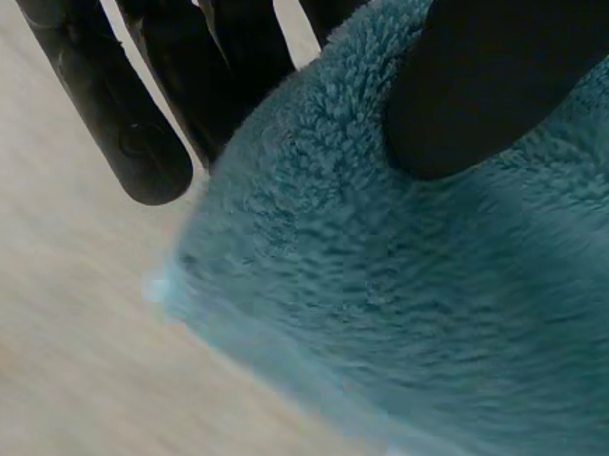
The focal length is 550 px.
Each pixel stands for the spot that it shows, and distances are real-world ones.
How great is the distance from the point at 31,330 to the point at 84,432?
0.384ft

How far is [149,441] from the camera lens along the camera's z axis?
580mm

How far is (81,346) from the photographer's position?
575mm

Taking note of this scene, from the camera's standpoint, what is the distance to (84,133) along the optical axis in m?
0.605

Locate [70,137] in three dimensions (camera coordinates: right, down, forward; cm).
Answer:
(-25.9, -10.0, 60.1)

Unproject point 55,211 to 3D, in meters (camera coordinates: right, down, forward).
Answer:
(-0.268, -0.018, 0.586)

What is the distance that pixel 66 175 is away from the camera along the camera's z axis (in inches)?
23.39

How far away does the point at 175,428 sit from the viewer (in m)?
0.589

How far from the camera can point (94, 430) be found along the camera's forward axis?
0.568 meters

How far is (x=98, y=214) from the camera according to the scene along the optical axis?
598 mm

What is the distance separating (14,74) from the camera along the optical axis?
593 mm

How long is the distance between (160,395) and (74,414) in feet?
0.280

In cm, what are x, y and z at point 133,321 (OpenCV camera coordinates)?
(-18.3, 9.9, 59.2)

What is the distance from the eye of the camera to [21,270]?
0.569 m
